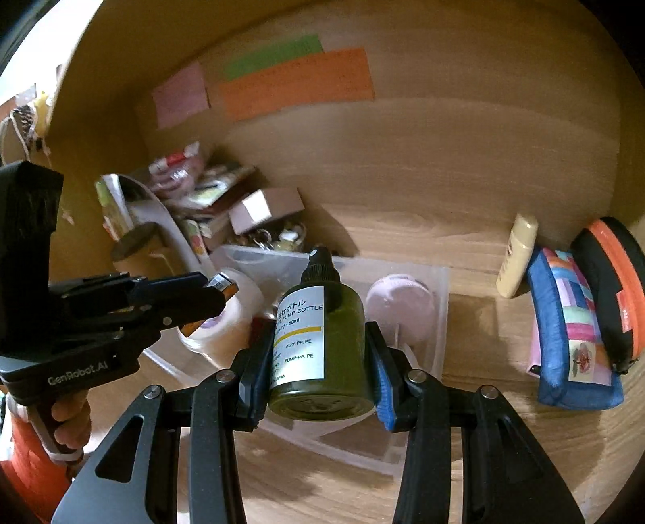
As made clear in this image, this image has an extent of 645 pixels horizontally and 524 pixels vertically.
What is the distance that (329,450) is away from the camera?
10.2cm

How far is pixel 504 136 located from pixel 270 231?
299 millimetres

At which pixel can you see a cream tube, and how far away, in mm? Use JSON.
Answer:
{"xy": [518, 254], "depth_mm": 198}

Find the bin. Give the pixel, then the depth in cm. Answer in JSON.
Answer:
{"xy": [437, 322], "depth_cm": 15.5}

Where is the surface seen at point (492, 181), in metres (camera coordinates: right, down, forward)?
(0.190, -0.094, 0.211)

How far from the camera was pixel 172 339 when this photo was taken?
0.232 meters

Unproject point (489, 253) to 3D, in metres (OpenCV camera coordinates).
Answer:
(0.215, -0.019, 0.260)

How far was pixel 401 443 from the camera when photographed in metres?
0.149

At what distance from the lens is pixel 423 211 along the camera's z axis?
273 millimetres

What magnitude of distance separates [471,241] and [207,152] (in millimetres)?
375

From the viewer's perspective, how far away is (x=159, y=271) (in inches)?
11.90

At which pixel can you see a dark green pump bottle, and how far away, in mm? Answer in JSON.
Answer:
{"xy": [318, 342], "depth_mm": 84}

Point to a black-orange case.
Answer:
(613, 282)

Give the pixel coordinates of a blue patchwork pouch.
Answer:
(573, 326)

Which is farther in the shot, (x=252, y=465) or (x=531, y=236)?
(x=531, y=236)

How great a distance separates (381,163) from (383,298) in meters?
0.158

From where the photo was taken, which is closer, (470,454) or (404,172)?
(470,454)

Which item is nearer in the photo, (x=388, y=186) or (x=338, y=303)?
(x=338, y=303)

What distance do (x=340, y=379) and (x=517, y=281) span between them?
0.836 feet

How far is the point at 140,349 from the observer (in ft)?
0.291

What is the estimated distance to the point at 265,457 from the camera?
0.518 ft

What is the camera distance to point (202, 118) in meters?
0.306
